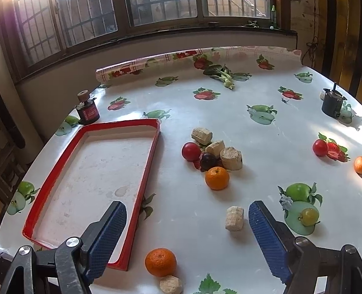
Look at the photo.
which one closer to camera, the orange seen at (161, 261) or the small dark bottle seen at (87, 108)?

The orange.

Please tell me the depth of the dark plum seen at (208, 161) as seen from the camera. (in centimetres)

Approx. 29.8 centimeters.

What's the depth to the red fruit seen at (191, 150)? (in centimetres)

Approx. 31.6 centimeters.

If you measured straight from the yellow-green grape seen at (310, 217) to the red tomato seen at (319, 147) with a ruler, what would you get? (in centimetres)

Approx. 15.4 centimeters.

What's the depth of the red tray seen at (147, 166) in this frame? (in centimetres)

Approx. 29.6 centimeters.

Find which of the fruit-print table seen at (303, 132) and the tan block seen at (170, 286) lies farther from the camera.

The fruit-print table.

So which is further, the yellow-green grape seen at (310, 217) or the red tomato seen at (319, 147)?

The red tomato.

